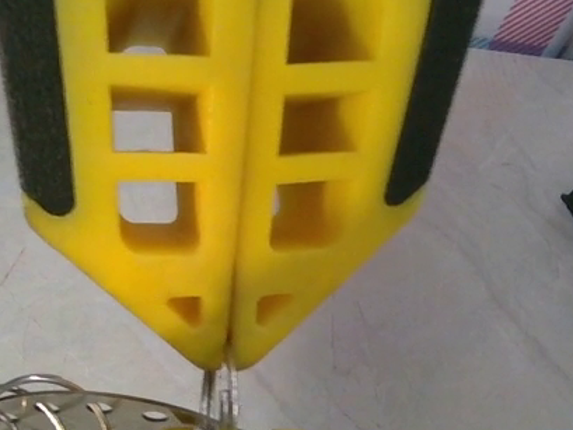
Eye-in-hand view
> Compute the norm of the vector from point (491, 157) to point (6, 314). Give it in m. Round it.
0.43 metres.
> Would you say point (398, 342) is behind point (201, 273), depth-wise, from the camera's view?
Yep.
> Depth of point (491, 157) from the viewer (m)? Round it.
0.53 metres.
